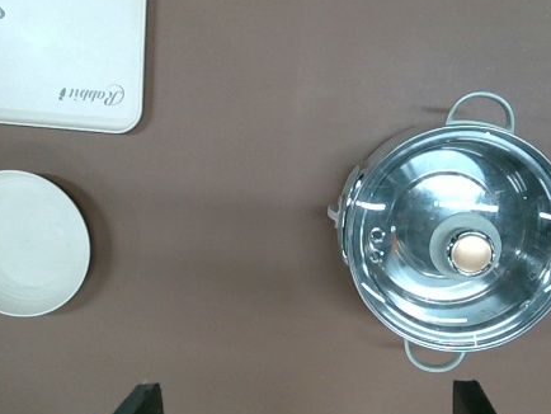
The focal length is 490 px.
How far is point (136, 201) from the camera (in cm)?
65.6
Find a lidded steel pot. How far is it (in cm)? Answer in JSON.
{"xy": [464, 238], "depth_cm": 46.0}
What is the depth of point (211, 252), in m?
0.66
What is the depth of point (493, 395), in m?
0.67
